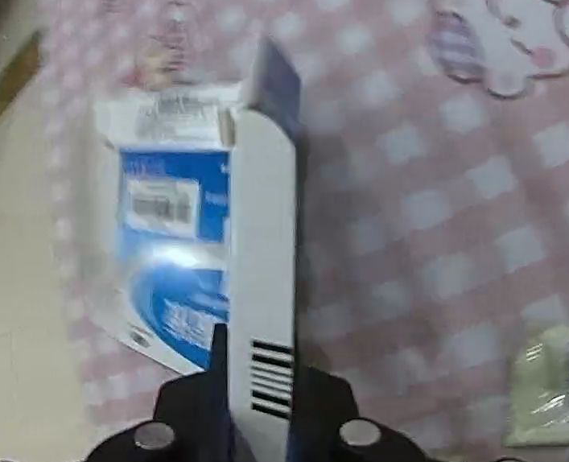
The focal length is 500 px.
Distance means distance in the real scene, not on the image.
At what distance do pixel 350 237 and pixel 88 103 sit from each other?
190mm

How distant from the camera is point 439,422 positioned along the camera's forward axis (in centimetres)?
15.3

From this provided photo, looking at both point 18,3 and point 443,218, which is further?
point 18,3

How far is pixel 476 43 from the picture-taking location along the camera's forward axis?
158 mm

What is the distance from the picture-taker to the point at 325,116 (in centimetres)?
18.9

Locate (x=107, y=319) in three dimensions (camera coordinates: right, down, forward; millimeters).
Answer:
(-90, 46, 240)

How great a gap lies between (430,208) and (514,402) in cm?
7.1

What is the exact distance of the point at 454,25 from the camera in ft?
0.54

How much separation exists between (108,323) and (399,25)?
0.638ft

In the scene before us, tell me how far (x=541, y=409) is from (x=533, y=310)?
0.03 metres

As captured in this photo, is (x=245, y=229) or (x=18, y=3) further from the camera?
(x=18, y=3)

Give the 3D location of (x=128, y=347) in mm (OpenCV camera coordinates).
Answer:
(-78, 59, 235)

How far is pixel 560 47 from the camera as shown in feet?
0.47

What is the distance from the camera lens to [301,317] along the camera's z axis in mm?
186

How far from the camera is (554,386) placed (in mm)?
133

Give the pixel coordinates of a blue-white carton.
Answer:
[235, 254]

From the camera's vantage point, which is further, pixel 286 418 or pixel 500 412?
pixel 500 412

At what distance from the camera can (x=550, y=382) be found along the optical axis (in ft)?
0.44
